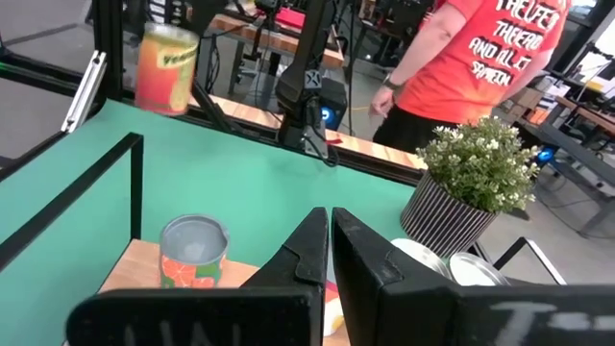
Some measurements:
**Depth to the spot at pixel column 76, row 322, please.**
The camera is 0.038 m from the spot at pixel column 76, row 322.

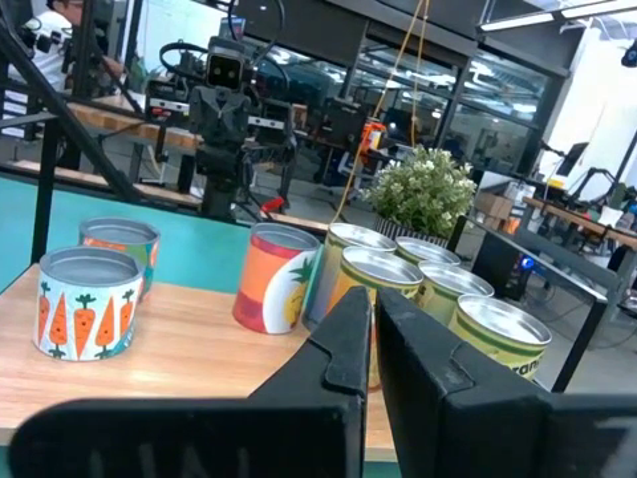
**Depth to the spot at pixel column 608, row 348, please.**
The camera is 3.054 m from the spot at pixel column 608, row 348.

